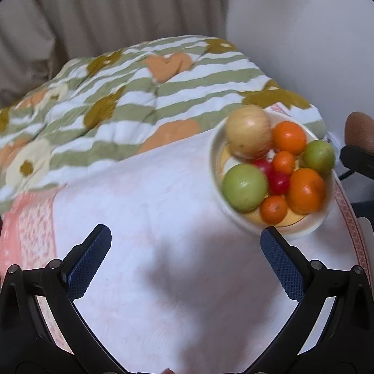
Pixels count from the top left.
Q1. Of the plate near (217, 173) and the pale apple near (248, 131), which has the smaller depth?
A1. The pale apple

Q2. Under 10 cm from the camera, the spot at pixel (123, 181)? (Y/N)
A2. N

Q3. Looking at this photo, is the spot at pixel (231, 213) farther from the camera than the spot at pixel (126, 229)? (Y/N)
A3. N

